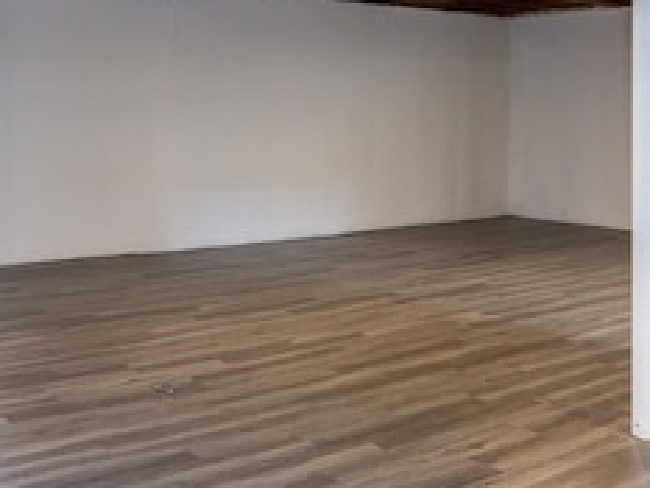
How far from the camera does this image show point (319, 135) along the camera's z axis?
894cm

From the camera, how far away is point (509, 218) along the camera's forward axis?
35.3 ft

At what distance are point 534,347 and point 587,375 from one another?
0.50 metres

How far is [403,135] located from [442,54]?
1.10m

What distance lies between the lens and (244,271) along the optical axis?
6969 mm

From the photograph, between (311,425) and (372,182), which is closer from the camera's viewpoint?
(311,425)

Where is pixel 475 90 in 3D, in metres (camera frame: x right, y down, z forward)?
(1.66, -1.79, 10.56)

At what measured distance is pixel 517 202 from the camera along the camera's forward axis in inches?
436

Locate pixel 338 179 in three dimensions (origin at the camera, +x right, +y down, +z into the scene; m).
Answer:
(0.10, -0.67, 9.19)

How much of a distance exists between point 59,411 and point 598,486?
6.46 ft

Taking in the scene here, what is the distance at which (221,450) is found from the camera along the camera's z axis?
3.32 m

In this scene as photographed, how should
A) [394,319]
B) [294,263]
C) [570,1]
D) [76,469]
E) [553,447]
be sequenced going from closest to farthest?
[76,469] < [553,447] < [394,319] < [294,263] < [570,1]

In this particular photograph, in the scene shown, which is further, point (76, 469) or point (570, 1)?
point (570, 1)

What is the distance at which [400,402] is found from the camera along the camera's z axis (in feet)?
13.2

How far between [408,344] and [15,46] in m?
3.82

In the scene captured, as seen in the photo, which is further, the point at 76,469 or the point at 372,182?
the point at 372,182

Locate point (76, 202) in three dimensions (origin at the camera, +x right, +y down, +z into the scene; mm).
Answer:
(-2058, -334, 7093)

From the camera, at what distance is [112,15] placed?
23.4 ft

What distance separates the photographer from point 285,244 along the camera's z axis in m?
8.50

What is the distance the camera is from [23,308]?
17.5ft

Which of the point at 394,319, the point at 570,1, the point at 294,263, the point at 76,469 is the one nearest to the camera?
the point at 76,469

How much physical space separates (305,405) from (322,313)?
5.80 feet

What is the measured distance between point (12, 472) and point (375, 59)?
7.19 meters
